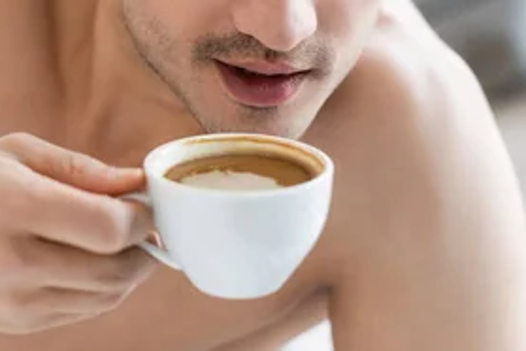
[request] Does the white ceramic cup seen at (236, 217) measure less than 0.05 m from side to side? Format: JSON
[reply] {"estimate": false}
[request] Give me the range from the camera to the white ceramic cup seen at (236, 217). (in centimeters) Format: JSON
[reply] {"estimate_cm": 88.5}
